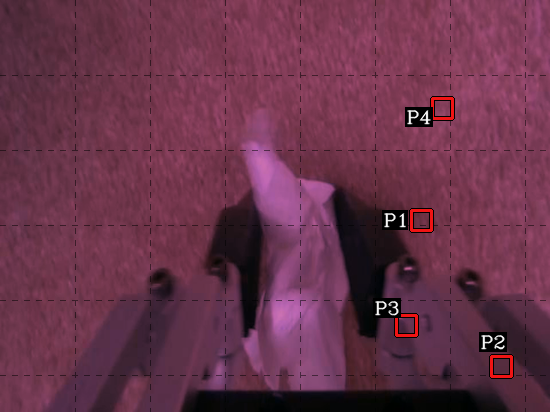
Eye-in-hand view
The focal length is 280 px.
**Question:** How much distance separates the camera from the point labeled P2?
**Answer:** That's 0.059 m.

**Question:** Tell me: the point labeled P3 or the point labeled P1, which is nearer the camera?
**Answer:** The nearer one is the point labeled P3.

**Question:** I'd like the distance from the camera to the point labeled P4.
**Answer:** About 0.157 m from the camera.

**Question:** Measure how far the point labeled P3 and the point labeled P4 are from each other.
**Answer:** About 0.112 m, straight-line.

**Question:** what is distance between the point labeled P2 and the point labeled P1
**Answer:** I get 0.112 m.

